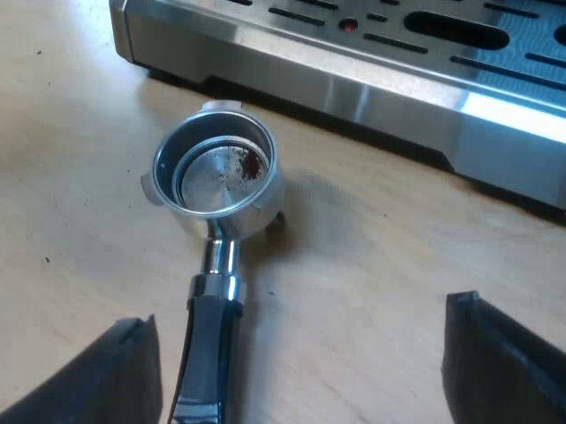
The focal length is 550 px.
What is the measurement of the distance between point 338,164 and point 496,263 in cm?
10.4

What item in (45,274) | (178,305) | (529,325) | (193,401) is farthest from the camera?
(45,274)

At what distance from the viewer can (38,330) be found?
0.29m

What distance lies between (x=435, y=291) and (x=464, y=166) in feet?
0.22

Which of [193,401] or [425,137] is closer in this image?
[193,401]

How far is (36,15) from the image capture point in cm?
45.3

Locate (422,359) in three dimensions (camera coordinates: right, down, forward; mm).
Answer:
(64, 68, 251)

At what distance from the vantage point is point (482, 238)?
28.2 centimetres

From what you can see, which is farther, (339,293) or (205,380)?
(339,293)

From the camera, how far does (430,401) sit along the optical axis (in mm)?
240

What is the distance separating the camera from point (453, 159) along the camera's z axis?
28.3 centimetres

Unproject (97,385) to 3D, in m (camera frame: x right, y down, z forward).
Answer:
(-0.029, 0.028, 0.087)

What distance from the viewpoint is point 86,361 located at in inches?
3.73

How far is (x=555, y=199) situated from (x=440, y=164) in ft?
0.22

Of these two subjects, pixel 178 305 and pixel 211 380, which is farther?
pixel 178 305

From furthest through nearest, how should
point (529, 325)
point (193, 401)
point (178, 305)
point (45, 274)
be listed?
point (45, 274) > point (178, 305) > point (529, 325) > point (193, 401)

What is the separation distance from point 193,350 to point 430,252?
0.426 ft

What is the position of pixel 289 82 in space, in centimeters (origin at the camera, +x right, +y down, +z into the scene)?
(0.4, -7.4, 31.3)

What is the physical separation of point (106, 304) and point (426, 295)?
0.17m

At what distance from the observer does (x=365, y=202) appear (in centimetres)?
30.5

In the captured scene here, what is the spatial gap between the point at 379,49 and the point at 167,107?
0.15m

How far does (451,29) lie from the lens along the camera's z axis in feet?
0.99

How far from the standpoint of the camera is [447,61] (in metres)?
0.28
